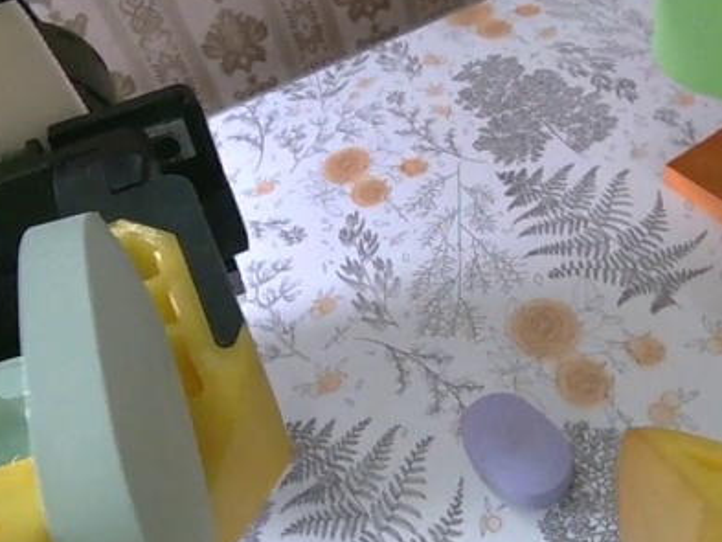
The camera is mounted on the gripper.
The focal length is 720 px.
Which way in the image would the lid need to slide to cover the small lilac earbud at 517,447, left or right? Right.
A guess about which side of the lid the small lilac earbud at 517,447 is on turned out correct. Which side was guessed, right or left? Right.
Which would a tape measure from the camera show a bigger reading for, the small lilac earbud at 517,447 or the lid? The small lilac earbud.
Moving at the same steady speed straight from the camera, which could the gripper reach last, the small lilac earbud at 517,447 or the lid? The small lilac earbud.
